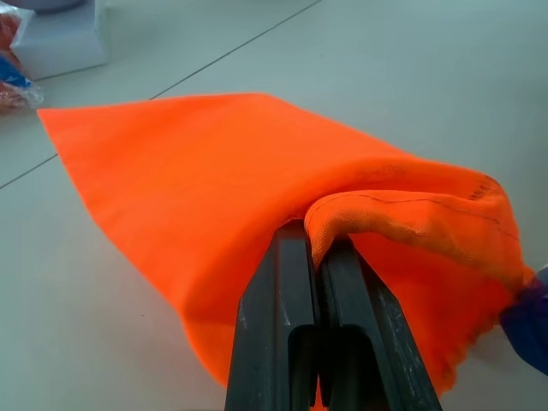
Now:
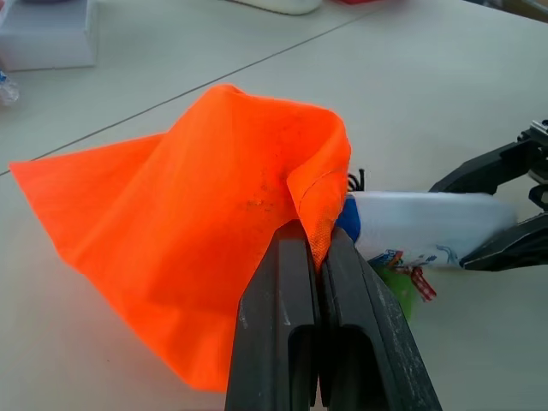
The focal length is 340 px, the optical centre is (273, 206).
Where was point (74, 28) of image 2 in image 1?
[84, 29]
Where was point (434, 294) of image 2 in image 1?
moved
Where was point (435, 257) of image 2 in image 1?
moved
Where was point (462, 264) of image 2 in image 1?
moved
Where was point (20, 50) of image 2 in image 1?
[40, 58]
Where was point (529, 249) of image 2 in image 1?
moved
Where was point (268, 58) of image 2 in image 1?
[271, 28]
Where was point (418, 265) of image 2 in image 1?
moved
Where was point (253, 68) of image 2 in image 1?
[257, 40]
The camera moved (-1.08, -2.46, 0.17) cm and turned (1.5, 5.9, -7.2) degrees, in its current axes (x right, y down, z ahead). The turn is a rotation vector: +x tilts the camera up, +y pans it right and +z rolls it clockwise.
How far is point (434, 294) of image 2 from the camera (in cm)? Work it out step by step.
In image 1: it moved, so can't triangulate
Depth by eye ≈ 18.4 cm
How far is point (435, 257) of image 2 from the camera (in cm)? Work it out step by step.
In image 1: it moved, so can't triangulate
Depth by eye ≈ 17.0 cm
